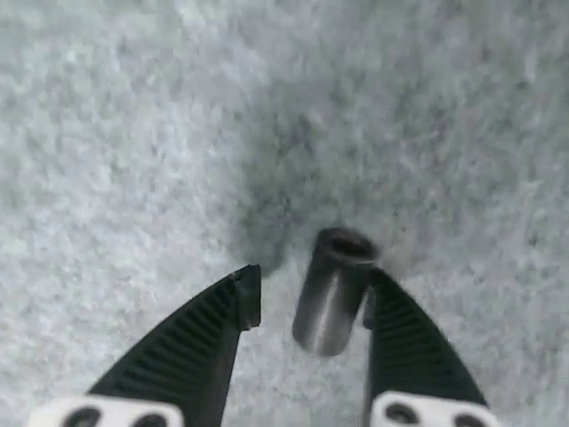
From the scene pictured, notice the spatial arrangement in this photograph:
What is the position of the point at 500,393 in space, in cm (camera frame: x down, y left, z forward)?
(6.5, -7.5, 14.6)

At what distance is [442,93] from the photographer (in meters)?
0.10

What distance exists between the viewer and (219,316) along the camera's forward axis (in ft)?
0.35

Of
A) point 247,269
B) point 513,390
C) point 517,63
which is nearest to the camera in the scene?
point 517,63

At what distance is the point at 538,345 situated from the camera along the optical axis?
0.448 feet

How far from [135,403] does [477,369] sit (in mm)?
117

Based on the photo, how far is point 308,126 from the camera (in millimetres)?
108

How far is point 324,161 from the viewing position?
0.366 feet

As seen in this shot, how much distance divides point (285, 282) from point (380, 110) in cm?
6.0

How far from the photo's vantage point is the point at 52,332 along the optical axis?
138mm

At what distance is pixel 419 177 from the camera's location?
113mm

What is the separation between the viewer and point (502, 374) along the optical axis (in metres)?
0.14

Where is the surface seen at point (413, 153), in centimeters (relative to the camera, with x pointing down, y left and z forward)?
(-1.7, -3.3, 11.0)

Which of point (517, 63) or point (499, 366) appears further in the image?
point (499, 366)

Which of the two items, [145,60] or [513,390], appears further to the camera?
[513,390]

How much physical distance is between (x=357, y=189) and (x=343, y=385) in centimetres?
7.5

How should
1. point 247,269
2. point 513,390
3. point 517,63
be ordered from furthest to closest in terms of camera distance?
1. point 513,390
2. point 247,269
3. point 517,63

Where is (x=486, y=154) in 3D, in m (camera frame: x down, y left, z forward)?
(-0.016, -0.053, 0.110)

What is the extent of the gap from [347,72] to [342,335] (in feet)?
0.24

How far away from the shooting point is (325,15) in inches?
3.79

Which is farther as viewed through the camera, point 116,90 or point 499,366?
point 499,366

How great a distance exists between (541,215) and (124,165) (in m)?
0.12

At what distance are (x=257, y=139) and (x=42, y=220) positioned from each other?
0.07 meters
